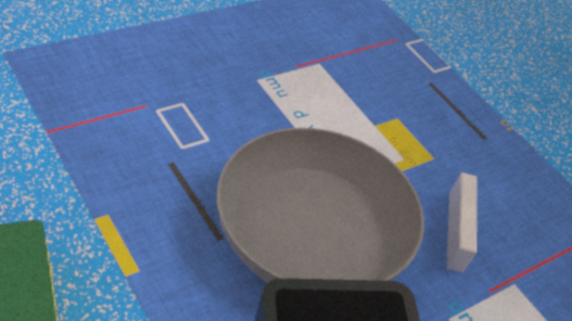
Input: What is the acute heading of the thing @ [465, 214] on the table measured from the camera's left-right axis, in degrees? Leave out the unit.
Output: 79
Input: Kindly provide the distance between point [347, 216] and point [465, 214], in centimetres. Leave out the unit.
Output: 6.0
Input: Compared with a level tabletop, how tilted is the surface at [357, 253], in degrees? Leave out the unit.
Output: 0
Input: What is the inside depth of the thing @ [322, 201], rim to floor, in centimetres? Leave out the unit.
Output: 2.1
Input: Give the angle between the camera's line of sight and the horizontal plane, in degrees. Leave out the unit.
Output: 45
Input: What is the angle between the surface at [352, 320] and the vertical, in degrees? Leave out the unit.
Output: 0
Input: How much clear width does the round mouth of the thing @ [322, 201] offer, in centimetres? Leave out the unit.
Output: 9.9
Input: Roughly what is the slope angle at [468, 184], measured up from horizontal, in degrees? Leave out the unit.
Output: 1
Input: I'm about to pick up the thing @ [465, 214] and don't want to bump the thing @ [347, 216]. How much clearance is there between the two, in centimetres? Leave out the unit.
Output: 2.0
